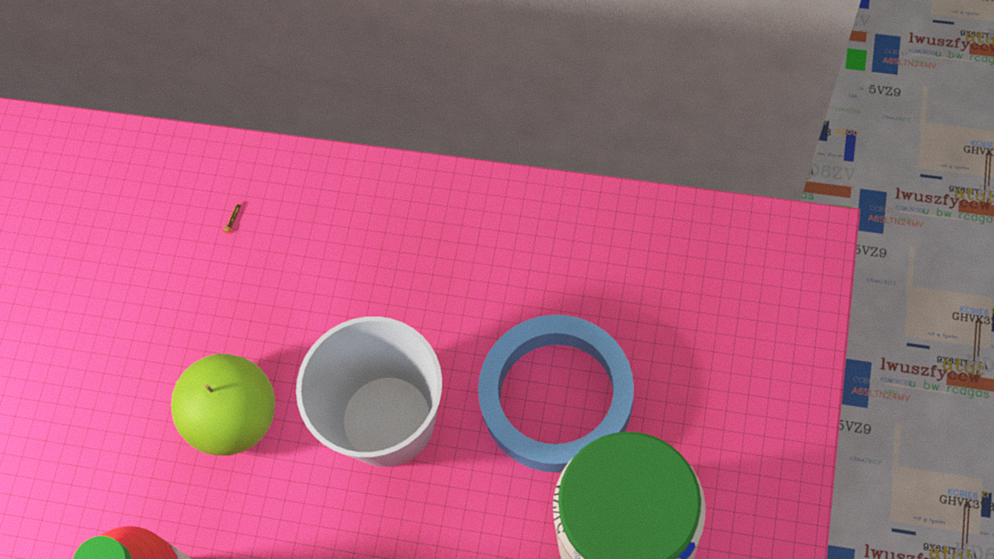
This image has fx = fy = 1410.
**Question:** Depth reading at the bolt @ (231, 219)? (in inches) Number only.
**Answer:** 39.8

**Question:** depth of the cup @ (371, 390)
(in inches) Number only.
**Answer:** 37.6

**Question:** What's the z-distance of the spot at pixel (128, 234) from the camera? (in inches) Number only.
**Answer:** 40.0

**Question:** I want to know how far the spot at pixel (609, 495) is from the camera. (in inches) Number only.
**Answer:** 31.5

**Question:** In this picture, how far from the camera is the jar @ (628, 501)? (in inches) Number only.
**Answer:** 31.4

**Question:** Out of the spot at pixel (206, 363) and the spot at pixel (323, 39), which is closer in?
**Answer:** spot at pixel (206, 363)

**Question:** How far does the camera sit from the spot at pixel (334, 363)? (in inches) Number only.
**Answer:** 36.0

